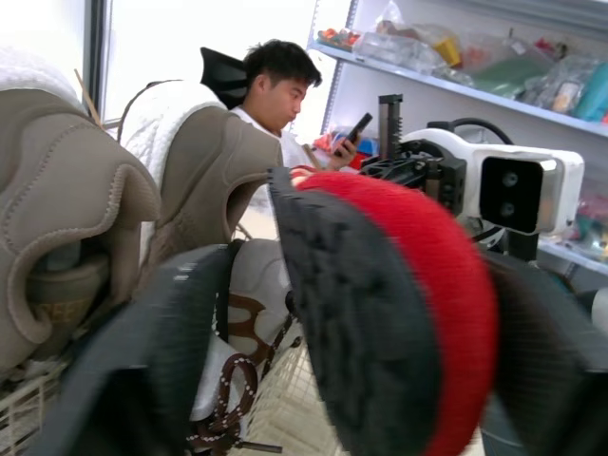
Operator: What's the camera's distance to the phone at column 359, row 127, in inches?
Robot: 44.5
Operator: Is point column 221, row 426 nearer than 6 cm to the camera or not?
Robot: no
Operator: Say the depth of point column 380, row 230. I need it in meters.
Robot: 0.071
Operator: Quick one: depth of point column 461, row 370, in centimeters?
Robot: 6.3
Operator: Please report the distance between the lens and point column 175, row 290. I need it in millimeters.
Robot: 73
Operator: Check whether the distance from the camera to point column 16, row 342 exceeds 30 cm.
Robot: no
